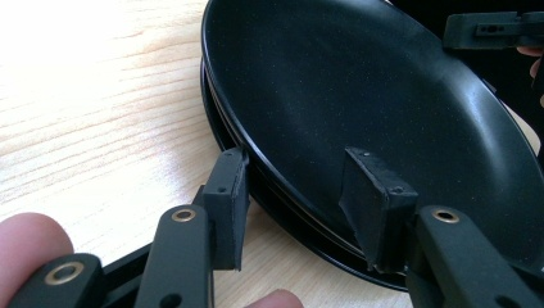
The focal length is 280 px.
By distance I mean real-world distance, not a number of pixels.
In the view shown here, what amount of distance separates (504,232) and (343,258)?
0.107 m

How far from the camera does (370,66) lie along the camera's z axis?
20.8 cm

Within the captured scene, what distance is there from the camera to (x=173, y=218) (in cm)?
6.6

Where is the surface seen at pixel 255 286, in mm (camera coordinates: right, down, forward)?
(-7, 58, 121)

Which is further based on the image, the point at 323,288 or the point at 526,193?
the point at 526,193

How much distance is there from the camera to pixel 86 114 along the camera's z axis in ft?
0.433

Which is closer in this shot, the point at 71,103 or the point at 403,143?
the point at 71,103

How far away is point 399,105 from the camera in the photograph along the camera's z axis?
0.196 metres

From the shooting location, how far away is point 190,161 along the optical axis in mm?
140

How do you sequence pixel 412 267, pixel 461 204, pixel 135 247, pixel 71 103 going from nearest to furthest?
pixel 412 267, pixel 135 247, pixel 71 103, pixel 461 204

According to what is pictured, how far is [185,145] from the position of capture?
0.471 ft

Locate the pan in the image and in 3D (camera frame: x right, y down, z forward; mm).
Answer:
(358,96), at (58, -38, 186)

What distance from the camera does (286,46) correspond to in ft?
0.590

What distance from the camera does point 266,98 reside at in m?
0.147

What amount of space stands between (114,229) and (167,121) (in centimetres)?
6.0

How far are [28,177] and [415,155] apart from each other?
0.651ft

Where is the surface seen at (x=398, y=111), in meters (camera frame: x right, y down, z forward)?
(0.088, -0.030, 0.193)

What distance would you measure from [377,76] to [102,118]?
0.180 meters
